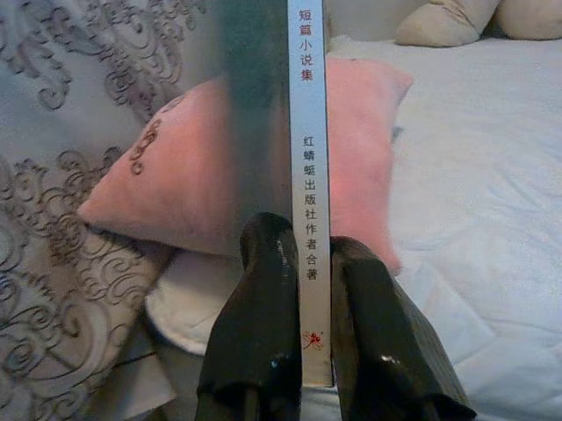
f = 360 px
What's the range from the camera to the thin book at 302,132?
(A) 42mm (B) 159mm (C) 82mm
C
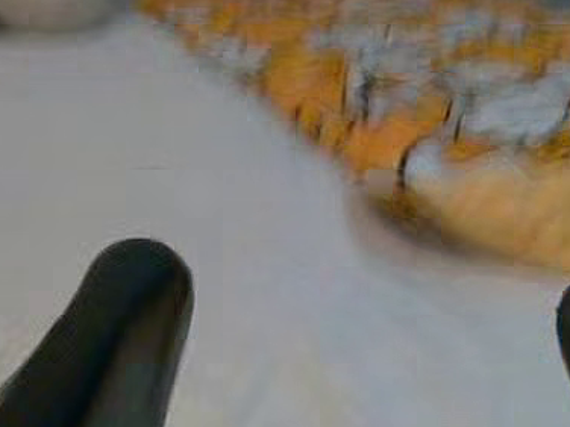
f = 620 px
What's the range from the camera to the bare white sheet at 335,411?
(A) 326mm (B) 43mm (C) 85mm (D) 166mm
A
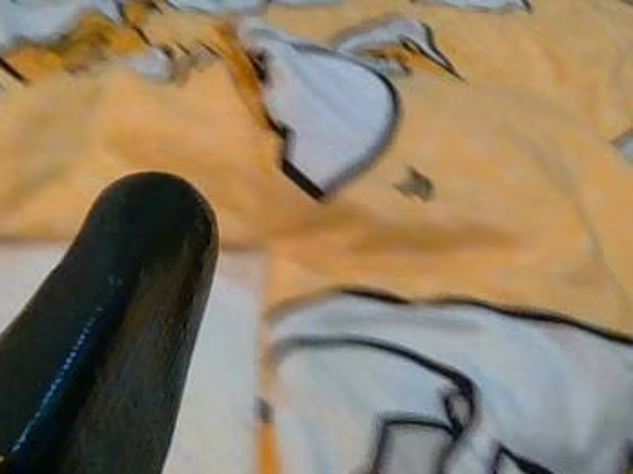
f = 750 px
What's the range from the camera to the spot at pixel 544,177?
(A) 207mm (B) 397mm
B
